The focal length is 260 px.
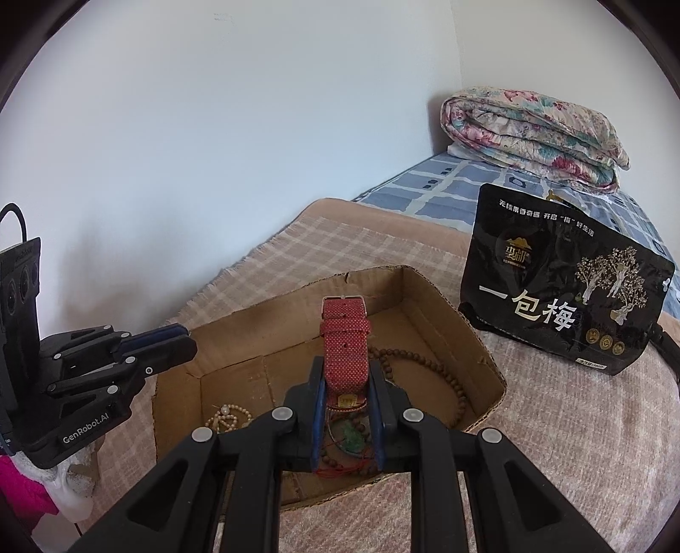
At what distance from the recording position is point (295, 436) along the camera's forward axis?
7.1 cm

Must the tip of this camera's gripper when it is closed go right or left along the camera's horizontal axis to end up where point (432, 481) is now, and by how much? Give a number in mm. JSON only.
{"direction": "right", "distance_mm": 20}

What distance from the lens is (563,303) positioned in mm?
185

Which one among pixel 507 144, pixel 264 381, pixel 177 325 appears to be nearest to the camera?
pixel 177 325

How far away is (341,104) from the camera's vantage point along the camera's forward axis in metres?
0.466

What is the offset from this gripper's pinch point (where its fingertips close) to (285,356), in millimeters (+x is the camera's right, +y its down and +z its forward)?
(-60, 27, 135)

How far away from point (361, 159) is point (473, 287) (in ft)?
1.609

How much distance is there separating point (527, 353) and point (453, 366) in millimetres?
98

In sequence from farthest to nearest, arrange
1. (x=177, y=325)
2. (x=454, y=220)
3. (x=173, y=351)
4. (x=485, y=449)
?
(x=454, y=220) → (x=177, y=325) → (x=173, y=351) → (x=485, y=449)

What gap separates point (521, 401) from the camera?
18.8 centimetres

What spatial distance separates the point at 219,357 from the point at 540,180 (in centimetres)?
99.9

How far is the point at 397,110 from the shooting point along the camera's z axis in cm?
62.1

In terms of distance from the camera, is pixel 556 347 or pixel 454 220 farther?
pixel 454 220

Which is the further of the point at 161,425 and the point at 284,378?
the point at 284,378

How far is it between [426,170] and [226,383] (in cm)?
80.5

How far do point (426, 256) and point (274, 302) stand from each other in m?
0.232

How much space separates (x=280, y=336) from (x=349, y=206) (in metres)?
0.330

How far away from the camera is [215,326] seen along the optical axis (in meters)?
0.231

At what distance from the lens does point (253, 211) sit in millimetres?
420

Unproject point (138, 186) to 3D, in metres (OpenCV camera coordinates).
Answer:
(-0.273, -0.147, 0.248)

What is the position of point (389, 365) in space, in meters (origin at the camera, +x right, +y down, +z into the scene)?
(0.044, 0.065, 0.236)

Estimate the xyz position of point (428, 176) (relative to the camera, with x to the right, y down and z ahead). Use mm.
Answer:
(258, -357, 696)

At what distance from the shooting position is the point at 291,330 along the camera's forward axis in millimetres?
263

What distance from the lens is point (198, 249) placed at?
36.4cm

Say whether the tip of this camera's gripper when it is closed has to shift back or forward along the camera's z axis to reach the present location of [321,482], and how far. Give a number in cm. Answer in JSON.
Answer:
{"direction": "forward", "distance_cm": 3.8}

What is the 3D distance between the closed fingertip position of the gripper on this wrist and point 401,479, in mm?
122

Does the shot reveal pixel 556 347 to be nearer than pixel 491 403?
No
